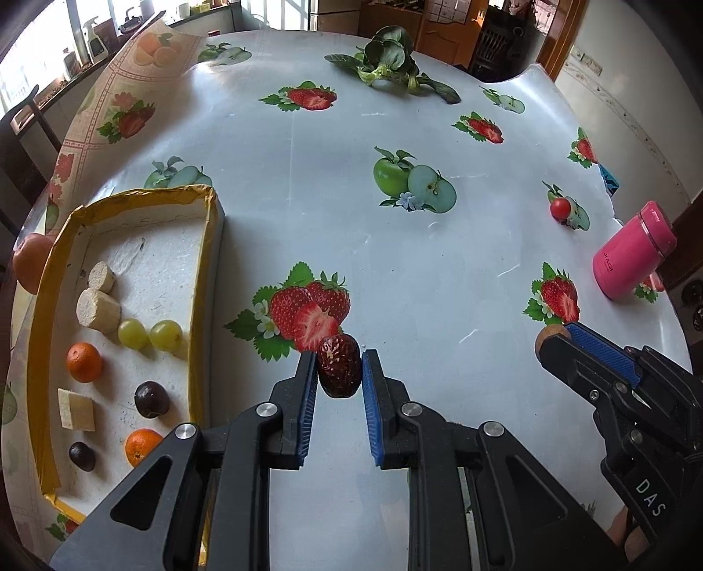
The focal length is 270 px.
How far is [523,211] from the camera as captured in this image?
0.26 m

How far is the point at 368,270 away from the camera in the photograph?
219 millimetres

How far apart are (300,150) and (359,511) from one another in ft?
1.04

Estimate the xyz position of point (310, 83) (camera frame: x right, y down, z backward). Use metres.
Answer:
(-0.036, -0.274, -0.284)

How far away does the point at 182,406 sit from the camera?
159 mm

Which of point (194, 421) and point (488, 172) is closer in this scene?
point (194, 421)

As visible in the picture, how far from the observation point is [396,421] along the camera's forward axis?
7.7 centimetres

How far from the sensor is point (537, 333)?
0.20 m

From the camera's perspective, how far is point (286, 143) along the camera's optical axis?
0.25m

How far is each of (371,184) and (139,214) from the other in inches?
9.22

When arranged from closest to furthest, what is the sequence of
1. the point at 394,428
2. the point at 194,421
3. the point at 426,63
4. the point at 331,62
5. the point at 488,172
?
the point at 394,428 → the point at 194,421 → the point at 488,172 → the point at 331,62 → the point at 426,63

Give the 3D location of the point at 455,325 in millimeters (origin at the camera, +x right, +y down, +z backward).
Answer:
(94, 29, -201)

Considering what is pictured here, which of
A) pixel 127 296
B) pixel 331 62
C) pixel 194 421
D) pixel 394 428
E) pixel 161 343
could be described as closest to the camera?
pixel 394 428

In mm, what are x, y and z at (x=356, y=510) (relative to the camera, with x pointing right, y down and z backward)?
(13, 149, -137)

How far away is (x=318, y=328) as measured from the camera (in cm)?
19.7

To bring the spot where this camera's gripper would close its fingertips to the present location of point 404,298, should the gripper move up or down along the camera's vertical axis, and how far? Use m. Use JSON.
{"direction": "up", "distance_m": 0.026}

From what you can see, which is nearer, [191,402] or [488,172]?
[191,402]

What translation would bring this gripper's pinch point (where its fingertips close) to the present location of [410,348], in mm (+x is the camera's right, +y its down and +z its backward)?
(54, 10, -62)

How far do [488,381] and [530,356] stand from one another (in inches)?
2.05

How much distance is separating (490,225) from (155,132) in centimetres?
41.5

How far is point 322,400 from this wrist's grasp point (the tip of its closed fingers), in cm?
6.1

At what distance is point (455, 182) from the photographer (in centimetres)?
26.2

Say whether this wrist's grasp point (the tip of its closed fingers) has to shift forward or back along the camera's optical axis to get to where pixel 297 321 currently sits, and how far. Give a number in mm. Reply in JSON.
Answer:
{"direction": "forward", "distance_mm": 67}

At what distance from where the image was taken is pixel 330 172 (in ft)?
0.81

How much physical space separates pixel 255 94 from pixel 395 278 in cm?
28.4

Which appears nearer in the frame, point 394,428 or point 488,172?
point 394,428

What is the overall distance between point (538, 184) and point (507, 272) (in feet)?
0.59
